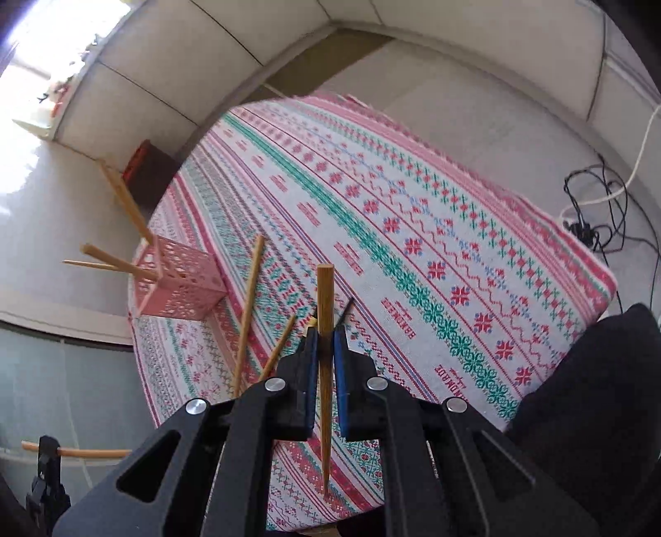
**Question:** So how far away from us is the pink holder at x=182, y=286 in this picture?
**Answer:** 25.3 centimeters

**Question:** Find the real distance, not the image one, between the patterned tablecloth at x=413, y=231 and the pink holder at x=182, y=286.
**Answer:** 24.6 centimeters

**Question:** Compute the depth of the spot at x=494, y=323 in camera coordinates.
**Answer:** 16.4 centimeters

**Question:** What distance separates the patterned tablecloth at x=413, y=231 from the camera?
**Answer:** 21.3 centimeters

